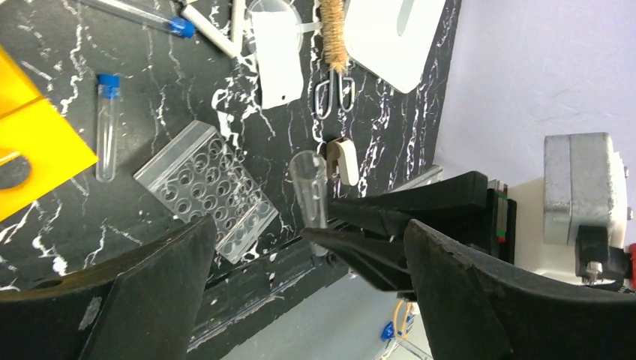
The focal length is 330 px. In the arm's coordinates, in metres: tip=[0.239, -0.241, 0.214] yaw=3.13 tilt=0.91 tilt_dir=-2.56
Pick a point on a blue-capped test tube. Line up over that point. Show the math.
Blue-capped test tube: pixel (109, 80)
Where the gripper would land: (138, 137)
Error right in the image ≈ -0.016 m
Error up in the image ≈ 0.049 m
Image right, in the arm's axes = (cos(yaw), sin(yaw)) = (cos(3.13), sin(3.13)) = (-1.000, 0.012)
Image up, in the arm's axes = (-sin(yaw), cos(yaw)) = (-0.012, -1.000)
Move = error right × image right + error up × image up = -0.016 × (-1.000, 0.012) + 0.049 × (-0.012, -1.000) = (0.015, -0.049) m
New position = tip + move = (0.239, -0.241) + (0.015, -0.049) = (0.254, -0.290) m
Distance to move = √(0.015² + (-0.049)²) = 0.051 m
Already lined up (within 0.02 m)? 0.051 ≥ 0.02, so no
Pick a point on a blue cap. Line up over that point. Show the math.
Blue cap: pixel (181, 28)
Where the gripper would land: (138, 137)
Error right in the image ≈ 0.046 m
Error up in the image ≈ 0.085 m
Image right, in the arm's axes = (cos(yaw), sin(yaw)) = (cos(3.13), sin(3.13)) = (-1.000, 0.012)
Image up, in the arm's axes = (-sin(yaw), cos(yaw)) = (-0.012, -1.000)
Move = error right × image right + error up × image up = 0.046 × (-1.000, 0.012) + 0.085 × (-0.012, -1.000) = (-0.047, -0.084) m
New position = tip + move = (0.239, -0.241) + (-0.047, -0.084) = (0.192, -0.325) m
Distance to move = √((-0.047)² + (-0.084)²) = 0.096 m
Already lined up (within 0.02 m)? 0.096 ≥ 0.02, so no
